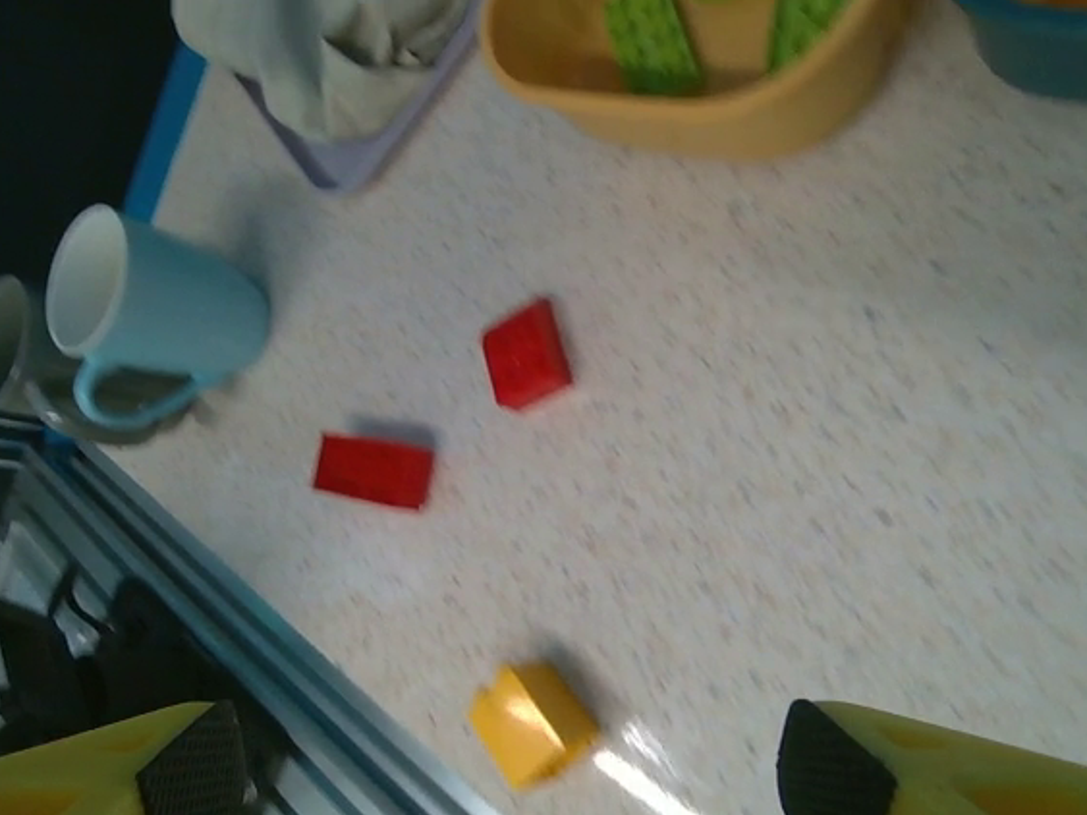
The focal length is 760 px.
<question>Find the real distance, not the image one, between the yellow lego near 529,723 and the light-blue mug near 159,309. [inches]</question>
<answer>About 11.6 inches.</answer>
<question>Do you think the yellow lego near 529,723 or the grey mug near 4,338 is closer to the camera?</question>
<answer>The yellow lego.</answer>
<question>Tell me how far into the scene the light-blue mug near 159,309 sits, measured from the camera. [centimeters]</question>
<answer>About 41.1 centimeters.</answer>
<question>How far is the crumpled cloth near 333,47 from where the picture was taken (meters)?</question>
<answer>About 0.393 meters.</answer>
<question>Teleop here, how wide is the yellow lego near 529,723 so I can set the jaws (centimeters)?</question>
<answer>About 4.3 centimeters.</answer>
